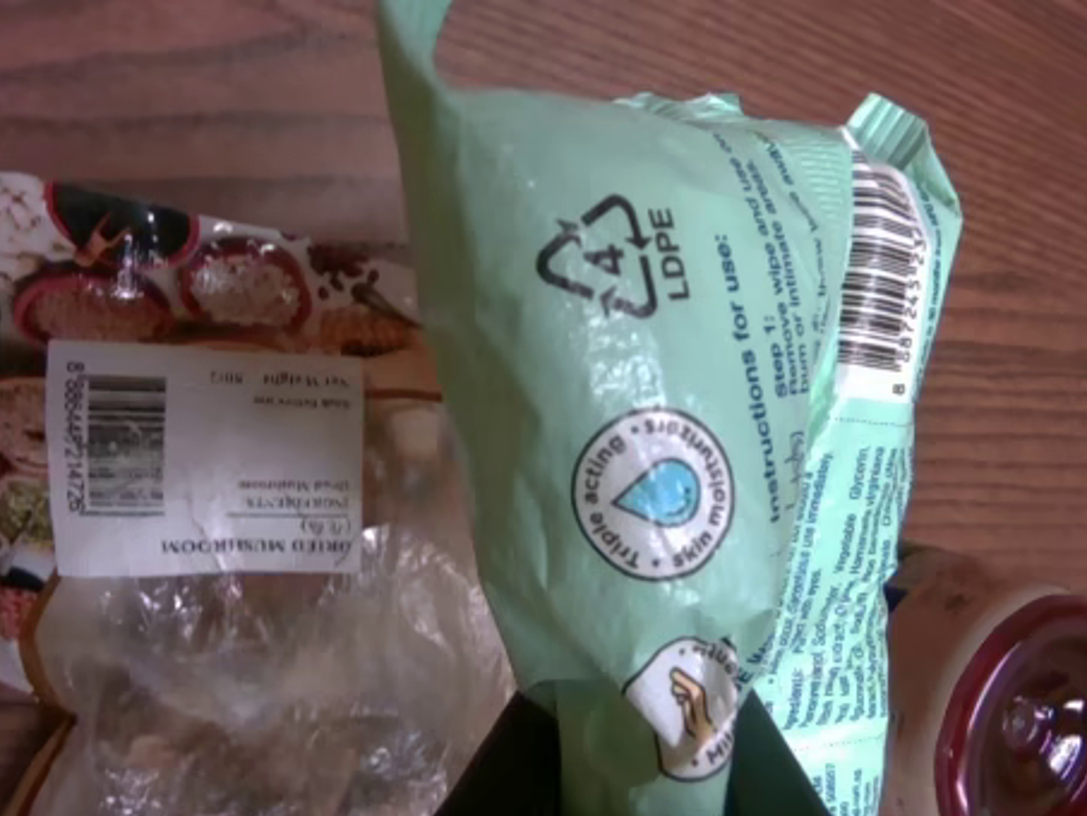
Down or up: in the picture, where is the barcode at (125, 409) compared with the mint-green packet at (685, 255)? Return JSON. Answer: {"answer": "down"}
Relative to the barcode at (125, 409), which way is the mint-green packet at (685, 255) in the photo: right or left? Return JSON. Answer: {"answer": "right"}
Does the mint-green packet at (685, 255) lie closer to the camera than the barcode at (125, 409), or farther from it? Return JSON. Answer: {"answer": "closer"}
